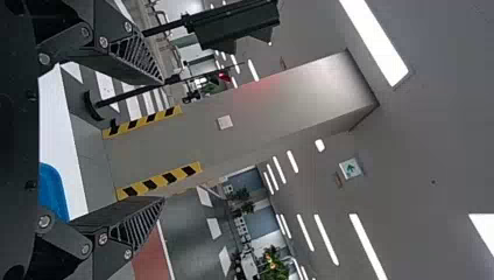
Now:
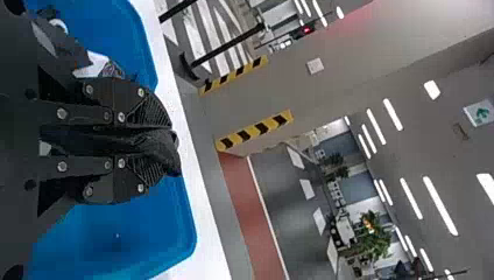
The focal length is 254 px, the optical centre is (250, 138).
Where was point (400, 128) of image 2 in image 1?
[296, 171]
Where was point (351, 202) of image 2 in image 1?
[256, 237]
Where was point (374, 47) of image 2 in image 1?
[275, 112]
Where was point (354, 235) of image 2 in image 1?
[258, 271]
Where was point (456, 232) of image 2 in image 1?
[337, 263]
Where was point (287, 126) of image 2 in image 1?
[195, 176]
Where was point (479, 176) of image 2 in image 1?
[350, 216]
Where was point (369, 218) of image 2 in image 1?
[271, 253]
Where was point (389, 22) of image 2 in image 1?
[287, 94]
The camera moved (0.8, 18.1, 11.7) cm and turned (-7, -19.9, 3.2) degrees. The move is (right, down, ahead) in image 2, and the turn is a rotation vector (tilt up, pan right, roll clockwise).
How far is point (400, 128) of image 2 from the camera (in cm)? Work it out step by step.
Match in image 1: (296, 171)
Lens distortion: small
Without the rotation = (296, 171) rotated by (7, 19.9, -3.2) degrees = (398, 136)
Disparity in y = 136 - 128 = 8 px, too small to triangulate
Estimated depth ≈ 580.9 cm
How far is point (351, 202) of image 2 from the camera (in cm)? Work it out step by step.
Match in image 1: (256, 237)
Lens distortion: small
Without the rotation = (256, 237) rotated by (7, 19.9, -3.2) degrees = (352, 205)
Disparity in y = 205 - 202 = 3 px, too small to triangulate
Estimated depth ≈ 1209.8 cm
